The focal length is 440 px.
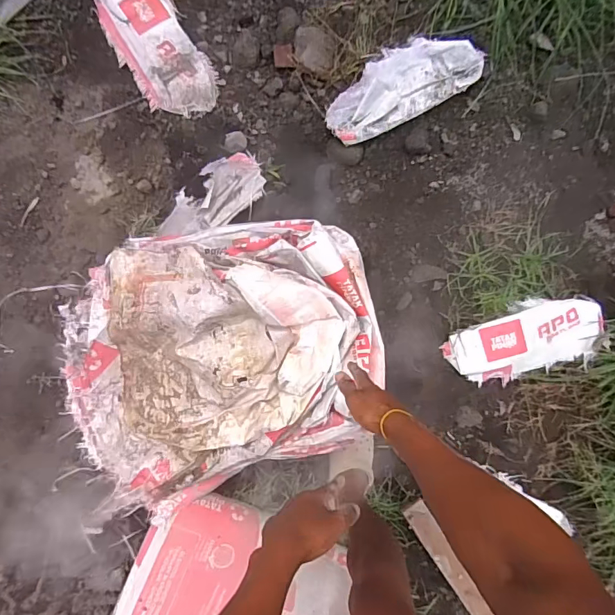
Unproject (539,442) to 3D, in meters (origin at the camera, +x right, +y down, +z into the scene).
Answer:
(0.597, 0.348, 1.128)

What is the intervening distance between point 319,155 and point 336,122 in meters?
0.09

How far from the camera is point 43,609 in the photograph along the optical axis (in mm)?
1102

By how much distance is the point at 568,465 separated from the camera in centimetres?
111.8

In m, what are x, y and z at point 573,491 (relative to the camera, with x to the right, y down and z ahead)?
(0.646, 0.447, 1.068)

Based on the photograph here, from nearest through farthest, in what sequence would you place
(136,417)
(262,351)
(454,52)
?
(262,351)
(136,417)
(454,52)

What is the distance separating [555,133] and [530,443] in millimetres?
784

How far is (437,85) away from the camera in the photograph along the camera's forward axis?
108.1 cm

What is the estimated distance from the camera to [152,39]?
1043 mm

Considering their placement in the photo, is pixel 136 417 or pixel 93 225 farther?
pixel 93 225

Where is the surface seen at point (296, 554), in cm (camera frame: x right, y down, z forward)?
(-1.1, 25.9, 46.1)

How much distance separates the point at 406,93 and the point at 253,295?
668 millimetres

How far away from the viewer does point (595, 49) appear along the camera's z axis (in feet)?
3.35

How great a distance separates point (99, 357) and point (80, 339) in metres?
0.06

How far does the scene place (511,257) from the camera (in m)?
1.11

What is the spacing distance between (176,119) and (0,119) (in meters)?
0.42

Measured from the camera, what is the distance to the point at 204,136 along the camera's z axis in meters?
1.07

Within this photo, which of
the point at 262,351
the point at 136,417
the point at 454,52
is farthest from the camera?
the point at 454,52

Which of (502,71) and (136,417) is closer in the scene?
(136,417)

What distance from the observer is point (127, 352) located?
3.146 ft

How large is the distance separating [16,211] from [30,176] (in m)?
0.09

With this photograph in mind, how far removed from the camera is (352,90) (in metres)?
1.05
